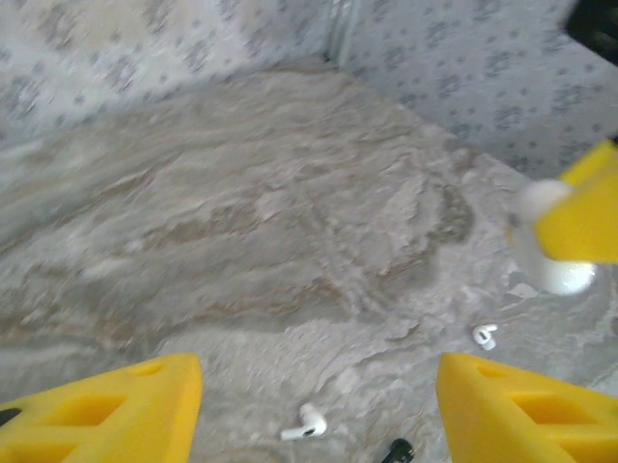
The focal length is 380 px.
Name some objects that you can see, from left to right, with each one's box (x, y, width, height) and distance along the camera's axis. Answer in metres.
1. white earbud: [280, 403, 47, 38]; 0.269 m
2. white earbud: [472, 324, 25, 27]; 0.352 m

